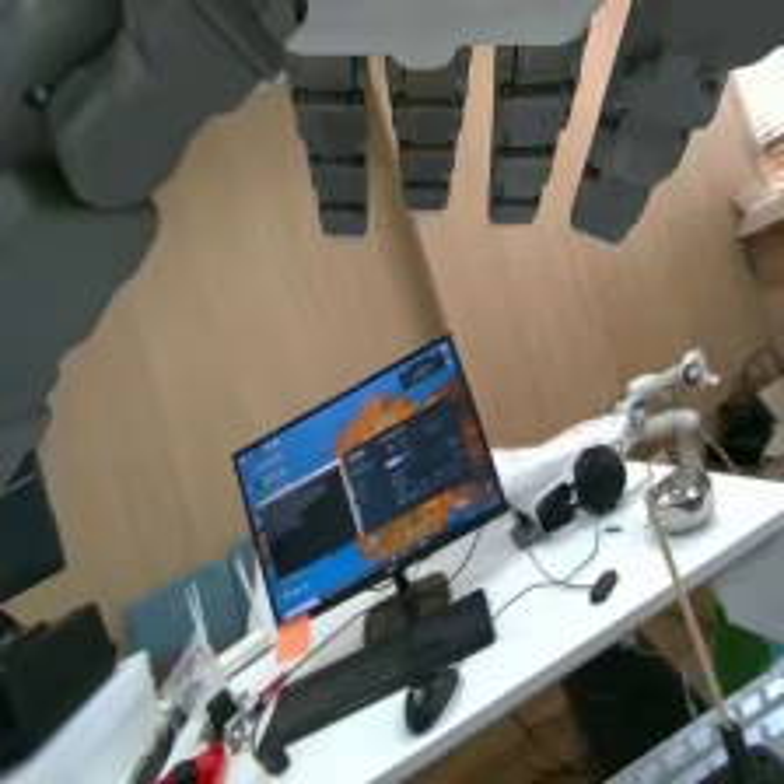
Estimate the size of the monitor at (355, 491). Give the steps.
Actual size ≈ 54.4 cm
Endpoints: (256, 547), (479, 422)
Size in the image = √((479 − 256)² + (547 − 422)²) = 256 px
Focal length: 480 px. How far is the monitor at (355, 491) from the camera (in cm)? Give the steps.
Depth = focal length × actual size / size in the image = 480 × 54.4 / 256 = 102.0 cm
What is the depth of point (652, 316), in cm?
300.2
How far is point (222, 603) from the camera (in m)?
2.39
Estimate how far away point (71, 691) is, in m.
1.01
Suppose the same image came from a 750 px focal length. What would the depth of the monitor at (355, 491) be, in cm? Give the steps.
Depth = focal length × actual size / size in the image = 750 × 54.4 / 256 = 159.4 cm
